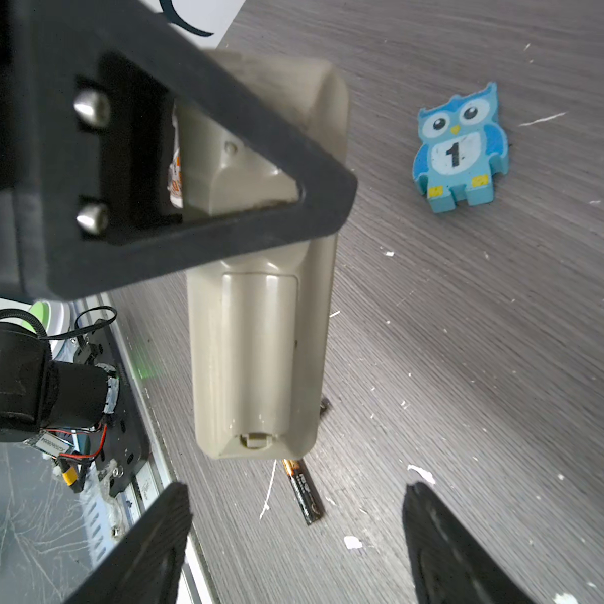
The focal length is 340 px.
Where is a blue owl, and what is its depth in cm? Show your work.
Position in the image: (462, 156)
Edges: (449, 102), (468, 204)
Size in pixels = √((468 − 449)² + (204 − 102)²) = 104 px
Real size ≈ 6.8 cm
Depth = focal length × real size / size in pixels = 340 × 6.8 / 104 = 22.2 cm
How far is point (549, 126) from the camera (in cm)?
20.5
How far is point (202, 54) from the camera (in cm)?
7.1
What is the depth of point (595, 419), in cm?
16.2
